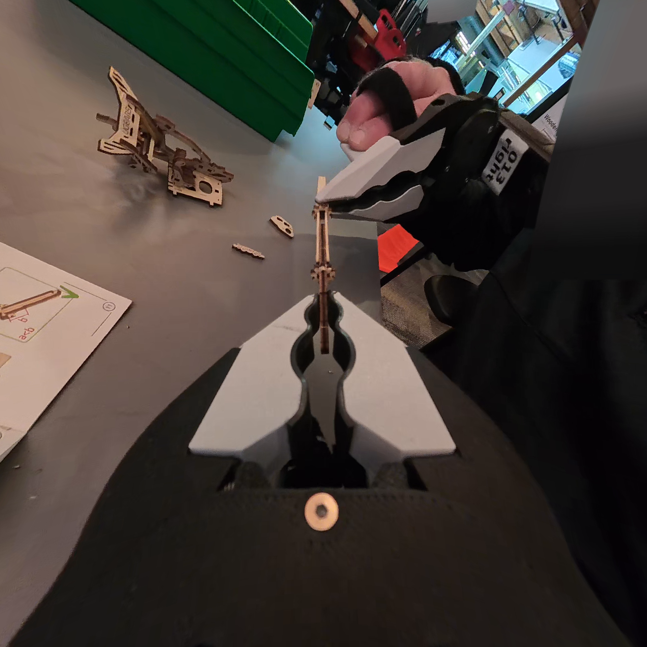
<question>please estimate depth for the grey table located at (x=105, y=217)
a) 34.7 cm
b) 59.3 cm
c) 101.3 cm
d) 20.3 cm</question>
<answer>d</answer>
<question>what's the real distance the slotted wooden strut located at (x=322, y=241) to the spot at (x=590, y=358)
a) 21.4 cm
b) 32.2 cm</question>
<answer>a</answer>
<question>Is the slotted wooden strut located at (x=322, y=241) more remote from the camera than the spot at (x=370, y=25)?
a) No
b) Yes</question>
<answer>a</answer>
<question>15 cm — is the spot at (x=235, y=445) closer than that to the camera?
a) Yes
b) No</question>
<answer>a</answer>
